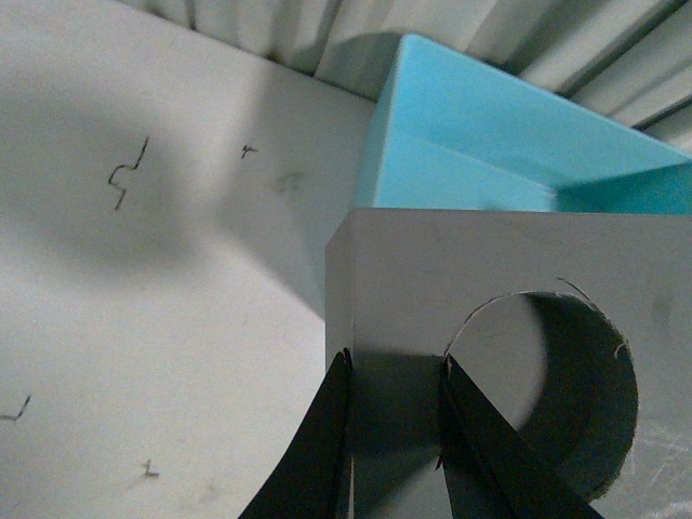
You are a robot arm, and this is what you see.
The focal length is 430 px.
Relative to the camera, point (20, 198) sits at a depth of 31.3 centimetres.
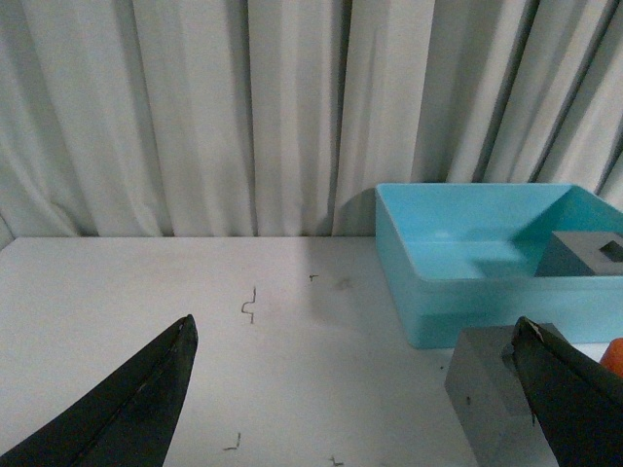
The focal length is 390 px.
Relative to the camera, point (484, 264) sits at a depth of 57.6 centimetres.
